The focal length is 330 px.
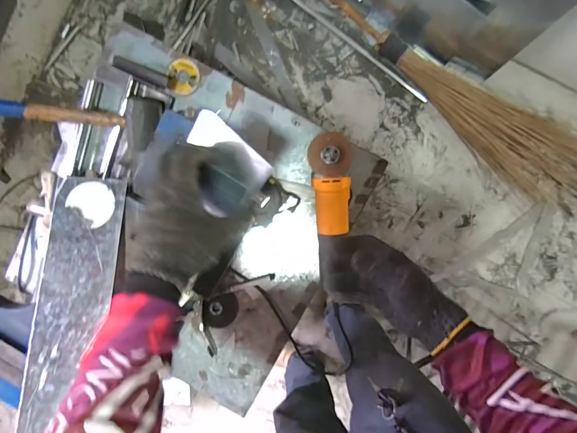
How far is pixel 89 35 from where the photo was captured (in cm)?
117.5

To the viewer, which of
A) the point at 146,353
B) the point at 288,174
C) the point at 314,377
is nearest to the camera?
the point at 146,353

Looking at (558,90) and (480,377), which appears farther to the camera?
(558,90)

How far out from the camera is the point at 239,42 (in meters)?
1.140

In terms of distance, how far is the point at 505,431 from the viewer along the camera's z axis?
0.325m

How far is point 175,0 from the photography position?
115.1 cm

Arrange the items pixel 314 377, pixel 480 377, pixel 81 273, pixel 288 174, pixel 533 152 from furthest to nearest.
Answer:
1. pixel 533 152
2. pixel 314 377
3. pixel 288 174
4. pixel 81 273
5. pixel 480 377

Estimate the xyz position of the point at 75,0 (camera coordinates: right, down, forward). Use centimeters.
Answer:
(-75.0, -76.0, 117.5)

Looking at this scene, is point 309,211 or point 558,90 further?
point 558,90

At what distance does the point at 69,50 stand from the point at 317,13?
2.901 feet

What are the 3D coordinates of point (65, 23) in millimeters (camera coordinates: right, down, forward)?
(-789, -682, 1180)

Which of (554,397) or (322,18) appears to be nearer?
(554,397)

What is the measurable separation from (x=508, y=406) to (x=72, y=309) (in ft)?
1.762

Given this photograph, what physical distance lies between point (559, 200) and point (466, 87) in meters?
0.489

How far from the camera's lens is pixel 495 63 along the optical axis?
100.7cm

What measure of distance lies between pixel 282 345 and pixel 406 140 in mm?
802

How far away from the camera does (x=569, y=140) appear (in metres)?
1.027

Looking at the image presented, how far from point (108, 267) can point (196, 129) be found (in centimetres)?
24.4

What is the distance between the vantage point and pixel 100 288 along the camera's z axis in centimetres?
47.1

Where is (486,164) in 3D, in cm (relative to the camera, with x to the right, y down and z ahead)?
(65.3, -17.3, 109.9)

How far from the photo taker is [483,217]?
3.726 ft

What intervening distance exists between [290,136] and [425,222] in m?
0.701

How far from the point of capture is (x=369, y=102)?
1123 mm
